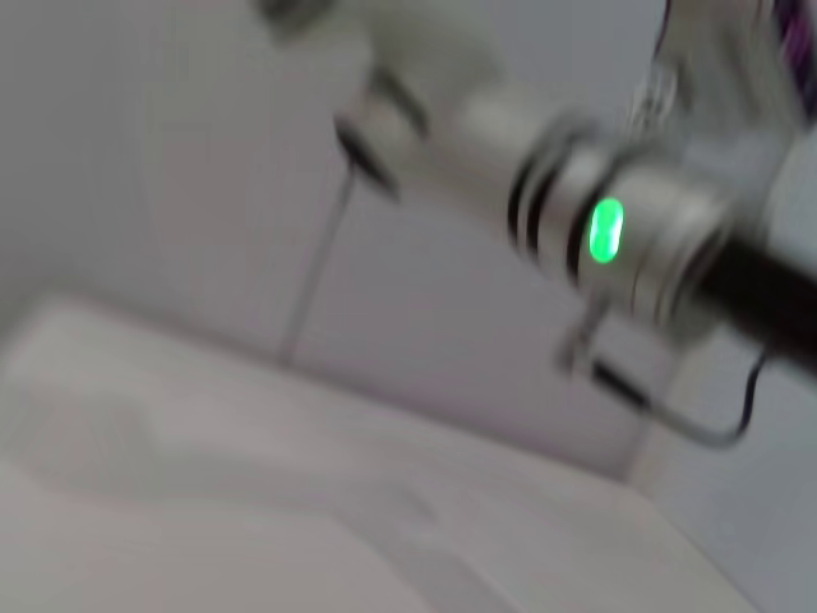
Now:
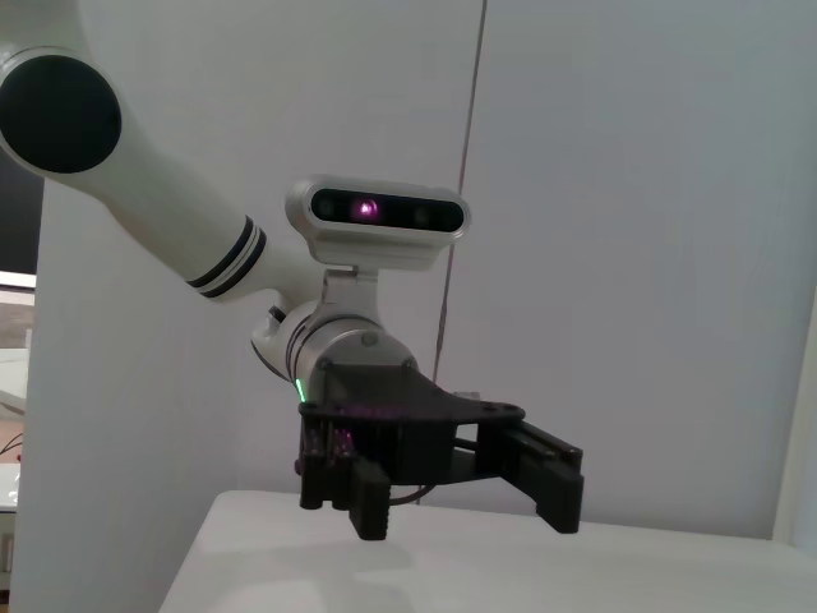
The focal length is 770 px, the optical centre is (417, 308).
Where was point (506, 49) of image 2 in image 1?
out of view
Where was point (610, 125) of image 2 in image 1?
[582, 21]
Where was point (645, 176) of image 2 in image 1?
[602, 90]
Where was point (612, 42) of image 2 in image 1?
out of view
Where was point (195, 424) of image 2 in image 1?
[33, 244]
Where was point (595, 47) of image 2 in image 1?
out of view
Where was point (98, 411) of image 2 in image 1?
out of view
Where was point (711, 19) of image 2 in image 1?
out of view
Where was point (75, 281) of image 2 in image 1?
out of view
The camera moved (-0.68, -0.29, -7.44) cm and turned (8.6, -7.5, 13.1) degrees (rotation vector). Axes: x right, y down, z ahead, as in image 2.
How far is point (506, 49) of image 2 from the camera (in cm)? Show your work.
In image 1: out of view, so can't triangulate
Estimated depth ≈ 71.1 cm
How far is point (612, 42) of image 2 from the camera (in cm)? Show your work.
In image 1: out of view, so can't triangulate
Estimated depth ≈ 72.5 cm
